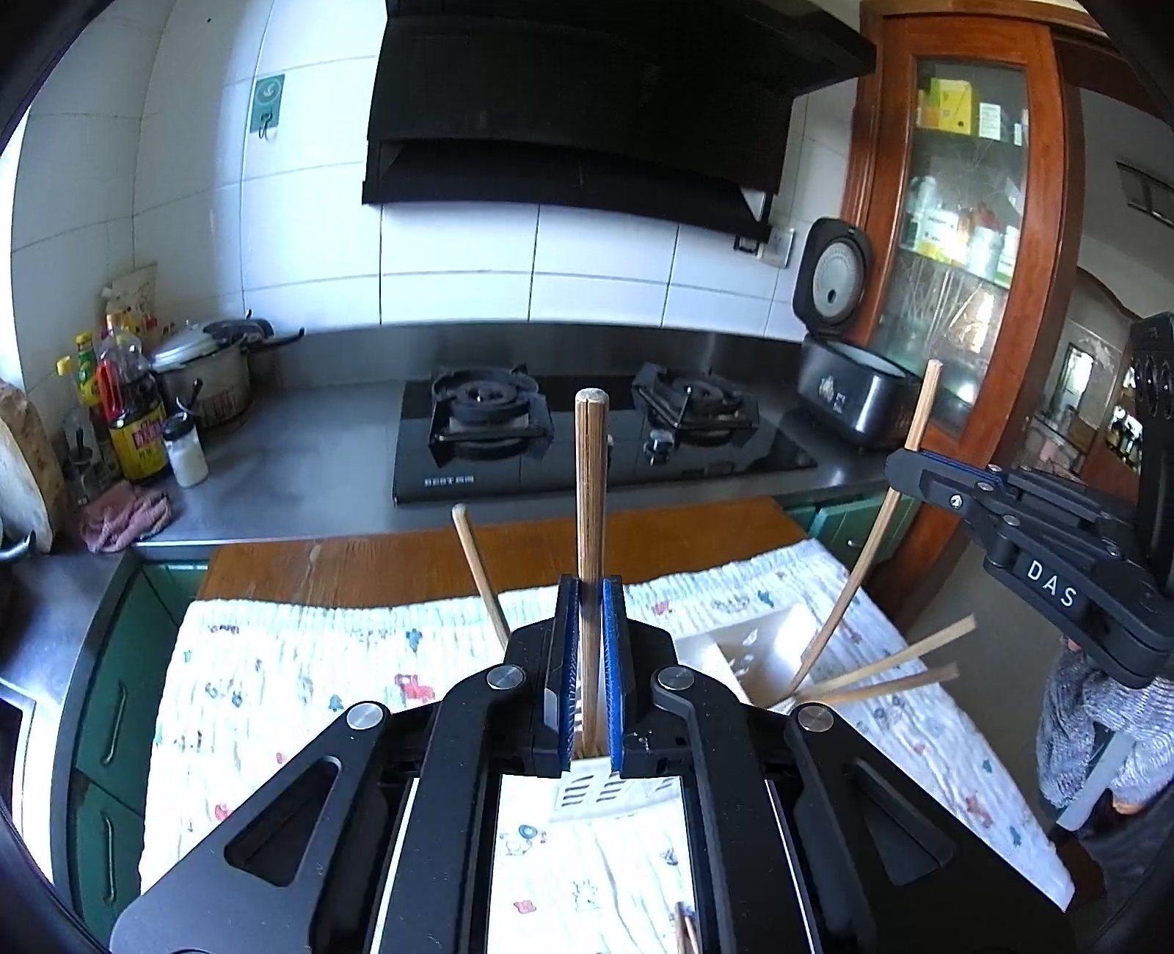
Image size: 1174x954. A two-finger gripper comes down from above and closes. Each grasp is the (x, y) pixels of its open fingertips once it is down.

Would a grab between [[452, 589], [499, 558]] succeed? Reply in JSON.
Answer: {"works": true}

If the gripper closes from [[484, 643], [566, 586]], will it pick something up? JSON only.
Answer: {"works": false, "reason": "misses"}

